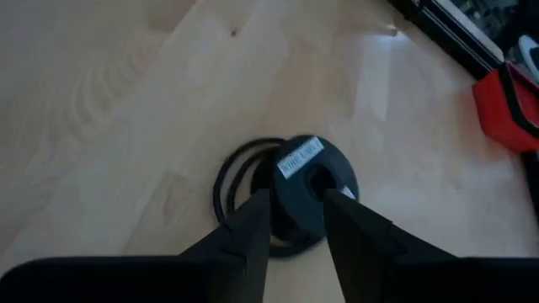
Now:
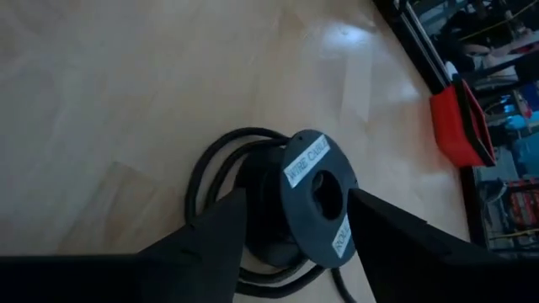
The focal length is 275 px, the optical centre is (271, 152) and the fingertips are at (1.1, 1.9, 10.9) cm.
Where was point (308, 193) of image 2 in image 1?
[303, 182]
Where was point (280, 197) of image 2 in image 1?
[275, 185]
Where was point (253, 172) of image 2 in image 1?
[263, 171]
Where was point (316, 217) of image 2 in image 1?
[309, 200]
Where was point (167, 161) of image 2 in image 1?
[200, 167]
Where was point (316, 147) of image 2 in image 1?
[309, 147]
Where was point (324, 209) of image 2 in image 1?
[317, 195]
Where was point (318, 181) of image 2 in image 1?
[312, 173]
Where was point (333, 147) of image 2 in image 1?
[328, 146]
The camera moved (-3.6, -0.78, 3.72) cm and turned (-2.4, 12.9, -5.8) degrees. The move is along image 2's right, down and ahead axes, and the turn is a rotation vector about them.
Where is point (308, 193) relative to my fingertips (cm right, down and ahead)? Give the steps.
Same point in image 1: (303, 182)
Lens distortion: small
With the camera's turn undone = (303, 182) rotated by (2.4, -12.9, 5.8) degrees = (238, 170)
Parallax in x = 238 - 308 = -70 px
Pixels from centre = 238 - 271 = -33 px
Depth = (focal length * move right - pixels from centre * move ahead) / parallax = (275 * (-3.6) - (-33) * 3.72) / (-70) = (-990 - (-122.76)) / (-70) = -867.24 / (-70) = 12.4 cm
Right of the camera = (x - centre x) * depth / focal length = (308 - 271) * 12.4 / 275 = 1.7 cm
Down from the camera = (y - centre y) * depth / focal length = (193 - 152) * 12.4 / 275 = 1.8 cm
Offset = (right, down, depth) - fingertips = (1.7, 1.8, 12.4) - (1.1, 1.9, 10.9) = (0.6, -0.1, 1.5) cm
Would closing now pinch that exact spot? maybe
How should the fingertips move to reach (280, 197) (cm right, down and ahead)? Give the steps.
Same point in image 1: (275, 185)
Lens distortion: small
With the camera's turn undone = (275, 185) rotated by (2.4, -12.9, 5.8) degrees = (210, 171)
Parallax in x = 210 - 280 = -70 px
Pixels from centre = 210 - 271 = -61 px
Depth = (focal length * move right - pixels from centre * move ahead) / parallax = (275 * (-3.6) - (-61) * 3.72) / (-70) = (-990 - (-226.92)) / (-70) = -763.08 / (-70) = 10.9 cm
Right of the camera = (x - centre x) * depth / focal length = (280 - 271) * 10.9 / 275 = 0.4 cm
Down from the camera = (y - centre y) * depth / focal length = (197 - 152) * 10.9 / 275 = 1.8 cm
Offset = (right, down, depth) - fingertips = (0.4, 1.8, 10.9) - (1.1, 1.9, 10.9) = (-0.7, -0.1, 0.0) cm
Would closing now pinch that exact spot? yes
